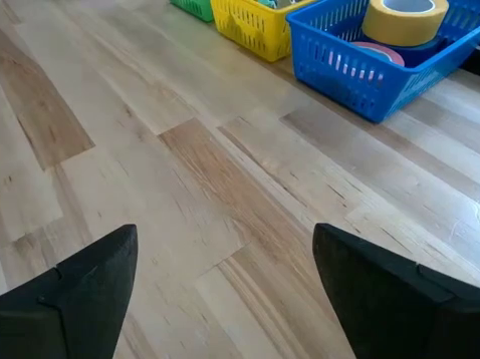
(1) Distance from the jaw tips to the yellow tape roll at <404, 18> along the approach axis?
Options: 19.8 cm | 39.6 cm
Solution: 19.8 cm
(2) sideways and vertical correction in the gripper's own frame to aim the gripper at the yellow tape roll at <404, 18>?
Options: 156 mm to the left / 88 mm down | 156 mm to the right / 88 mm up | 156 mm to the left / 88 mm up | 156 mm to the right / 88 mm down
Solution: 156 mm to the right / 88 mm up
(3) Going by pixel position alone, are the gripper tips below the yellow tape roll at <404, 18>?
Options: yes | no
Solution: yes
